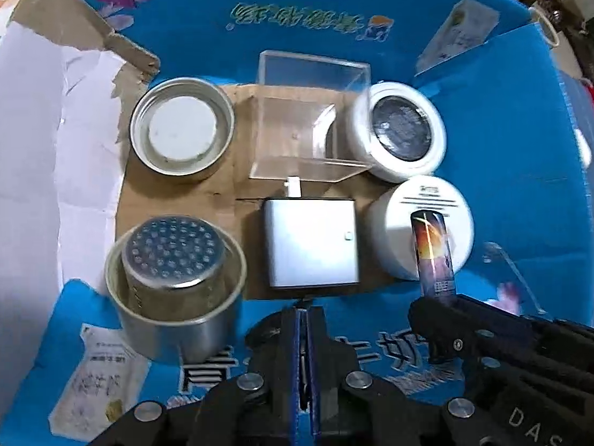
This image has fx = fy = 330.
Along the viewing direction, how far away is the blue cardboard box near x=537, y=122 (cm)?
about 17.1 cm
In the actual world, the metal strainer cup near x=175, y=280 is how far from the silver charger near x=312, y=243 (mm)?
about 84 mm
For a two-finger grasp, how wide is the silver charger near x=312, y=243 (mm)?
about 53 mm
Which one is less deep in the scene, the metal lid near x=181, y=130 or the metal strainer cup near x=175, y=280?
the metal strainer cup
